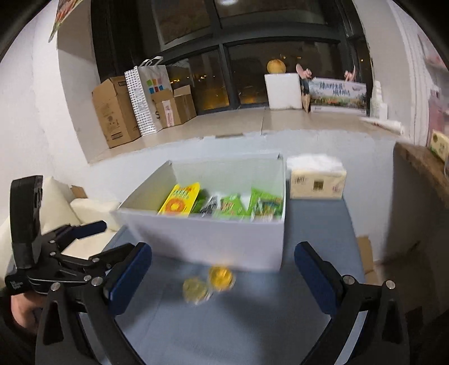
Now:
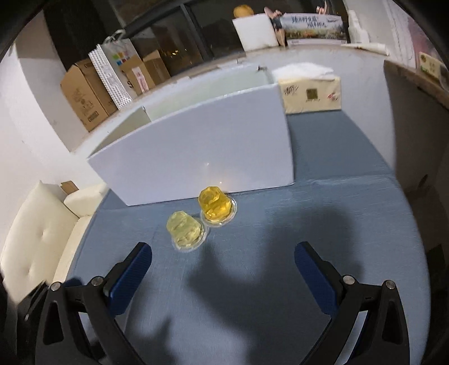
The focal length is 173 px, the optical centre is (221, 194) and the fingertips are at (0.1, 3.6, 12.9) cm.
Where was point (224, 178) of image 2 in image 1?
[229, 256]
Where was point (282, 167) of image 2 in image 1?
[273, 260]
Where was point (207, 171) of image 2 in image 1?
[216, 248]
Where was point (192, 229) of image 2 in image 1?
[199, 291]
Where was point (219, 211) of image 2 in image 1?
[222, 281]
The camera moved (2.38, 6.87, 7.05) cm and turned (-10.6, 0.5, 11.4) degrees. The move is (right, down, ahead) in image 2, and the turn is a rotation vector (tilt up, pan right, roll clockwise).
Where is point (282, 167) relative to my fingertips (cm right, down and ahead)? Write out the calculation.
In image 1: (273, 260)
Lens distortion: too large to triangulate
Depth by eye ≈ 17.3 cm
Right of the camera ≈ 6.4 cm
Down from the camera ≈ -2.8 cm
Offset = (right, down, depth) - fingertips = (6.4, -2.8, 17.3) - (0.1, 3.6, 12.9) = (6.3, -6.4, 4.4) cm
Is that point where the fingertips would close? no
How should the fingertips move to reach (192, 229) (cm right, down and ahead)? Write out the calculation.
In image 1: (199, 291)
Lens distortion: too large to triangulate
Depth by eye ≈ 19.0 cm
Right of the camera ≈ -3.3 cm
Down from the camera ≈ 4.0 cm
Offset = (right, down, depth) - fingertips = (-3.3, 4.0, 19.0) - (0.1, 3.6, 12.9) = (-3.4, 0.4, 6.1) cm
Is that point where the fingertips would close? no
